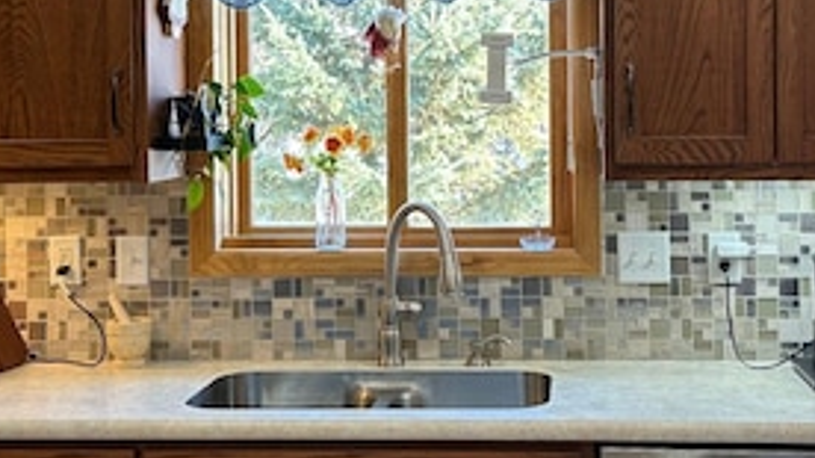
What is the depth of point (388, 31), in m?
3.15
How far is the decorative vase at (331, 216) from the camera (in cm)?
315.0
